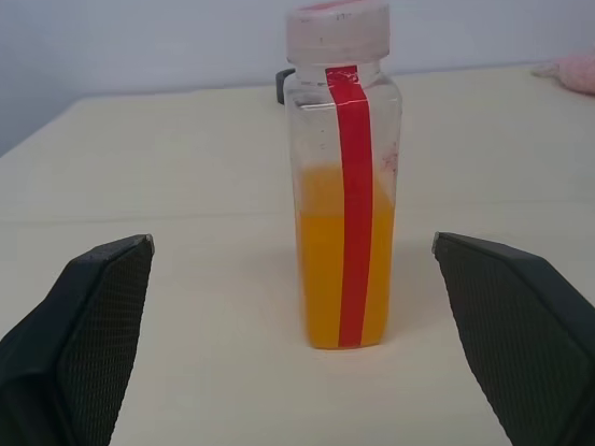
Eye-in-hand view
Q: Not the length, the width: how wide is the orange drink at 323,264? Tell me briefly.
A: The orange drink at 323,264 is approximately 4cm in width.
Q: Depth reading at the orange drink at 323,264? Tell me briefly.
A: The z-distance from the camera to the orange drink at 323,264 is 18cm.
